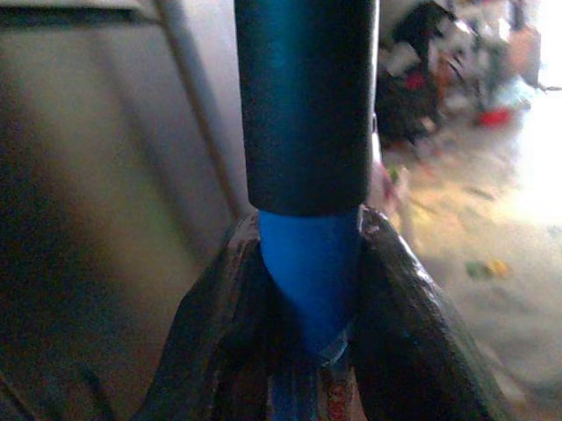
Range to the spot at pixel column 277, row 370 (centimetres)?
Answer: That's 7.5 centimetres.
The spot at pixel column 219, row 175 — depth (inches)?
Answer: I'd estimate 36.9 inches.
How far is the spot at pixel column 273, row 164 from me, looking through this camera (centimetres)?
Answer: Around 6.1 centimetres.
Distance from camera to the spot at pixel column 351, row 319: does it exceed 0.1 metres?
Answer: Nope.
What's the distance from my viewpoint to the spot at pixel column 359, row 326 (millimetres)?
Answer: The depth is 72 millimetres.
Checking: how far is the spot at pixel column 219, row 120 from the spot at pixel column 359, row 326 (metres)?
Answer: Somewhere around 0.897 metres.
